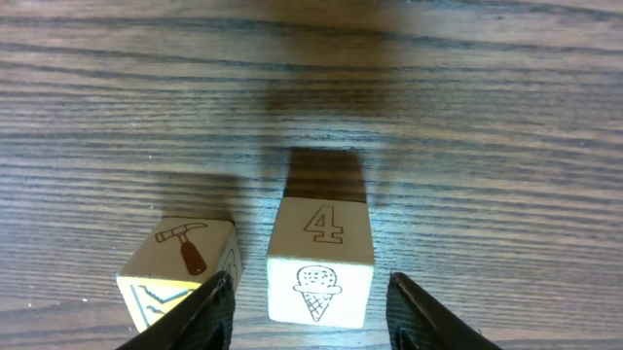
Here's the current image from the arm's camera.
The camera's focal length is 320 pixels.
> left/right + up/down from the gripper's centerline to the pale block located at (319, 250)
Right by 0.3 cm; up by 1.4 cm
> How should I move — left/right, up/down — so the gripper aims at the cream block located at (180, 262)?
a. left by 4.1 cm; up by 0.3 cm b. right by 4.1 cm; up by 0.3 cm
a
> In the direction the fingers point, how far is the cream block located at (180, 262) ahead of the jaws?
0.9 cm
